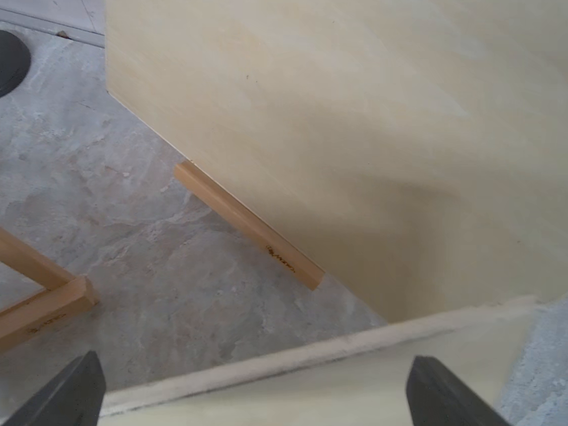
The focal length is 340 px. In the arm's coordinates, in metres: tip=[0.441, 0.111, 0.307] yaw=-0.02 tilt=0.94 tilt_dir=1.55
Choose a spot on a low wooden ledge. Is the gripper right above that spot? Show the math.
Low wooden ledge: at (245, 223)
Spot straight below the gripper: (251, 365)
Offset right in the picture ≈ -0.008 m
Offset up in the picture ≈ 0.123 m
Picture right, in the arm's axes = (cos(yaw), sin(yaw)) = (cos(-0.02), sin(-0.02)) = (1.000, -0.020)
Picture up, in the arm's axes = (-sin(yaw), cos(yaw)) = (0.020, 1.000)
Move = offset right · picture right + offset up · picture up = -0.008 · (1.000, -0.020) + 0.123 · (0.020, 1.000) = (-0.006, 0.123) m
New position = tip + move = (0.441, 0.111) + (-0.006, 0.123) = (0.435, 0.234) m
Distance to move = √((-0.006)² + 0.123²) = 0.123 m
Lined up (within 0.02 m)? 0.123 ≥ 0.02, so no
